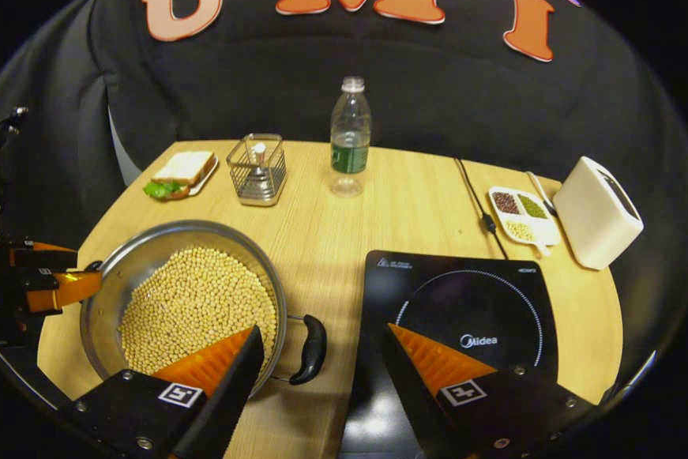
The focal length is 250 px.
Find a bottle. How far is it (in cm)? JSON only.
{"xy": [352, 114], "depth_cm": 33.5}
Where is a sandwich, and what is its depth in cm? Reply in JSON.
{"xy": [187, 167], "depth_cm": 46.3}
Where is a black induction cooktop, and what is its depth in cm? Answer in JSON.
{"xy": [471, 302], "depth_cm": 23.6}
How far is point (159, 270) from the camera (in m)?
0.289
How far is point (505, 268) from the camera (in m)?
0.264
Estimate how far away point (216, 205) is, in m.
0.436
